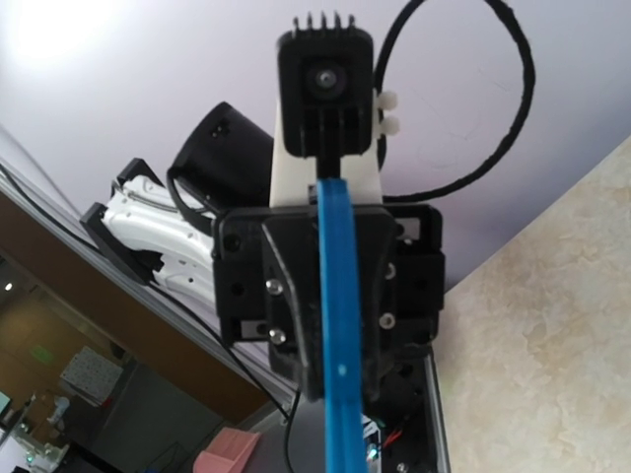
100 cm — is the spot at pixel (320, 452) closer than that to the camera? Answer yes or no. Yes.
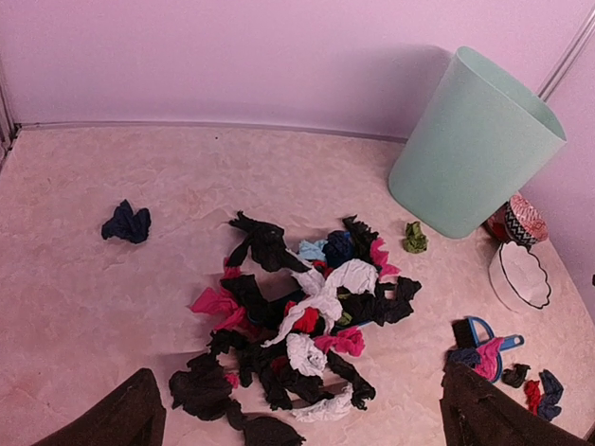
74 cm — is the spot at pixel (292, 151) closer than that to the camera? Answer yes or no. Yes.
